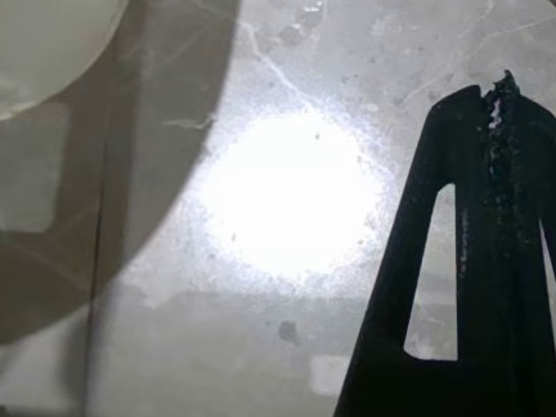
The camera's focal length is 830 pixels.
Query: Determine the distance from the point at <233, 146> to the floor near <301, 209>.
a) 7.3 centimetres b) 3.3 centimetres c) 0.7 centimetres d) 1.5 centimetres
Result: a
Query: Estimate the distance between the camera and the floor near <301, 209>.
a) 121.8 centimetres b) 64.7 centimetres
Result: b
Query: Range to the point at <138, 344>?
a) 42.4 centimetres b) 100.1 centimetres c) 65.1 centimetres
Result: c
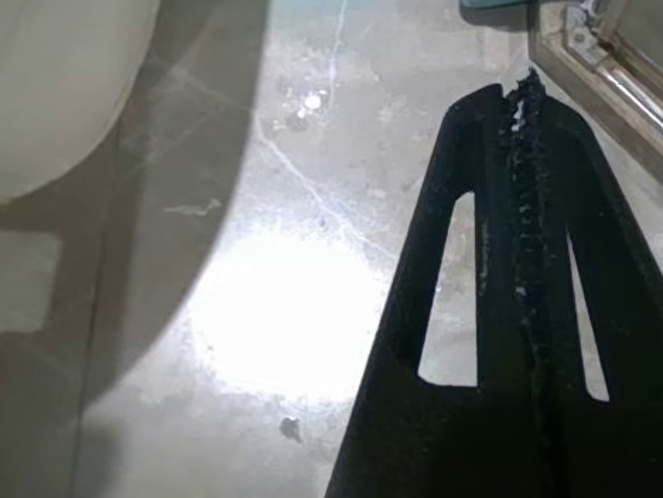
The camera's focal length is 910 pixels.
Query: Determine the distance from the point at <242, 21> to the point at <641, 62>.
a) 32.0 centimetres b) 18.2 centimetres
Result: a
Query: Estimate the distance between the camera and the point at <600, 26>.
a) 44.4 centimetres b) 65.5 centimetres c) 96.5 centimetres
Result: b
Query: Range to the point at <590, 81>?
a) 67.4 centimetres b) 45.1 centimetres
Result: a
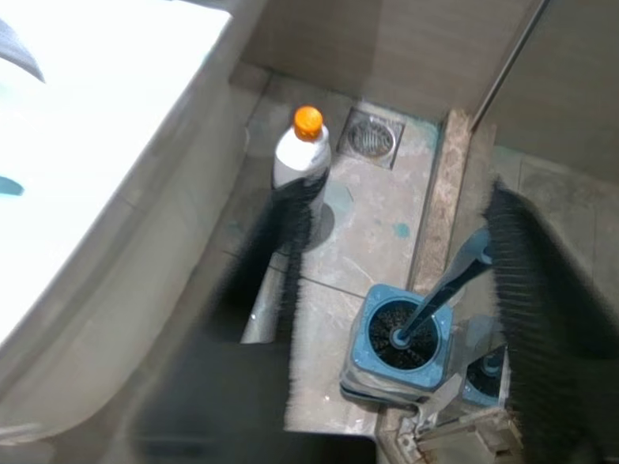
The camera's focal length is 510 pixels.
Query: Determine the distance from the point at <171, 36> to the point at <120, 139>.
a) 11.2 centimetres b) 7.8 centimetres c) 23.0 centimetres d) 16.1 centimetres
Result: b
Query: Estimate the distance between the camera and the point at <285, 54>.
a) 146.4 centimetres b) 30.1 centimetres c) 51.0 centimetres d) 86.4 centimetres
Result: d
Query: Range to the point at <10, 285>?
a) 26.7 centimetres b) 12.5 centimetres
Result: a
